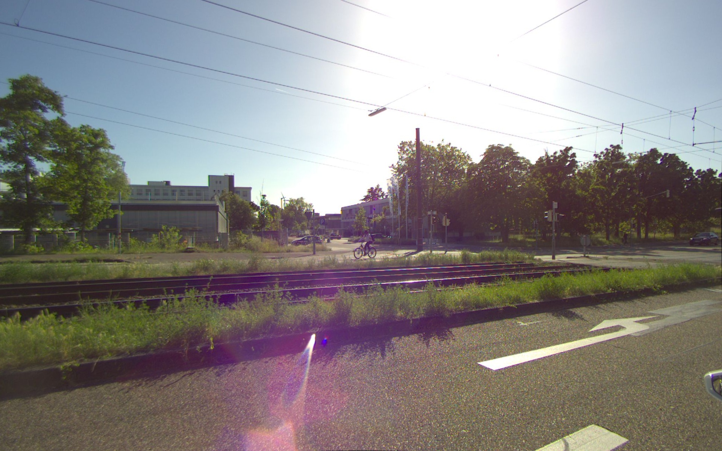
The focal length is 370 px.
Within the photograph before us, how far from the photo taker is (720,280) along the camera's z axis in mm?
11646

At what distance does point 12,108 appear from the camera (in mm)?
20326

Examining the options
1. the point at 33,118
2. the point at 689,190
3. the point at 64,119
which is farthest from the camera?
the point at 689,190

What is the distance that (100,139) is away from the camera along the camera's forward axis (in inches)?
876

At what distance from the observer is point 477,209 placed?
47001mm

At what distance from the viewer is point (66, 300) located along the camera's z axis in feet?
23.0

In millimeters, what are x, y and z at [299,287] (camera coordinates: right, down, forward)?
(-1525, 1358, 8772)

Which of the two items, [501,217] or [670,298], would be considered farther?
[501,217]

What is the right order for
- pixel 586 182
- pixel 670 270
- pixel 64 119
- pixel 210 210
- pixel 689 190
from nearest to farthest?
pixel 670 270
pixel 64 119
pixel 210 210
pixel 586 182
pixel 689 190

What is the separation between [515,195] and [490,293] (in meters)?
43.9

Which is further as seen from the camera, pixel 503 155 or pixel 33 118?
pixel 503 155

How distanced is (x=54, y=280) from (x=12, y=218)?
1595 cm

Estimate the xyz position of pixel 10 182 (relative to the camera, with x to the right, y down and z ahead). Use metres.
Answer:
(-19.98, -2.49, 20.93)

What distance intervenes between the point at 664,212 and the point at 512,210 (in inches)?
1222

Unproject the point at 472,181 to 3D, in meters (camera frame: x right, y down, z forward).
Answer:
(14.05, -5.79, 47.84)

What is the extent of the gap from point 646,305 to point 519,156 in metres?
45.1

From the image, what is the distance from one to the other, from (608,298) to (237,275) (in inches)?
380

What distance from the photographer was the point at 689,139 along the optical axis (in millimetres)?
18002

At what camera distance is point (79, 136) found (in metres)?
21.1

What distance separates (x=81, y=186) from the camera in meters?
23.3

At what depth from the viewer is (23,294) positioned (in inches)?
292

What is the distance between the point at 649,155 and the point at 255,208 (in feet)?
205

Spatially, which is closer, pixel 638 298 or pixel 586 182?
pixel 638 298
